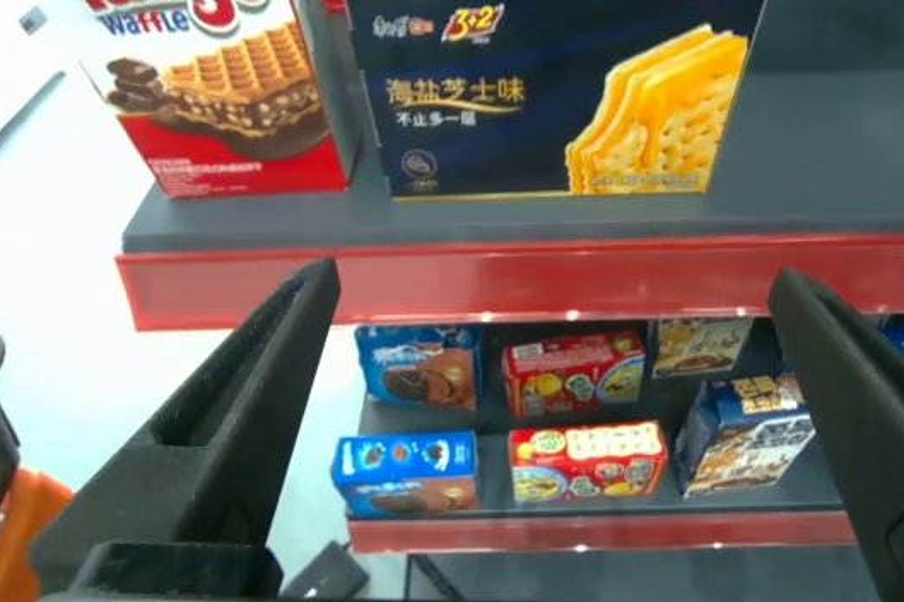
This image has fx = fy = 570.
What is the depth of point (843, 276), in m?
0.26
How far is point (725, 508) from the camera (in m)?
0.55
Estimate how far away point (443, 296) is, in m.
0.26
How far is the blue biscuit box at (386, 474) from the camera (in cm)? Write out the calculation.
Actual size ≈ 12.8 cm
Edge pixels: (332, 477), (475, 471)
Size in pixels = √((475 - 332)² + (477 - 471)²) = 143 px
Distance from the camera = focal length × actual size / size in pixels = 570 × 12.8 / 143 = 51.0 cm
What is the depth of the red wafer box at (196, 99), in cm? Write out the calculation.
Actual size ≈ 10.0 cm
Edge pixels: (105, 99), (347, 99)
Size in pixels = 347 - 105 = 242 px
Distance from the camera = focal length × actual size / size in pixels = 570 × 10.0 / 242 = 23.6 cm
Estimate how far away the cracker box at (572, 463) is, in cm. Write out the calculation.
Actual size ≈ 14.3 cm
Edge pixels: (512, 467), (665, 457)
Size in pixels = √((665 - 512)² + (467 - 457)²) = 153 px
Distance from the camera = focal length × actual size / size in pixels = 570 × 14.3 / 153 = 53.3 cm
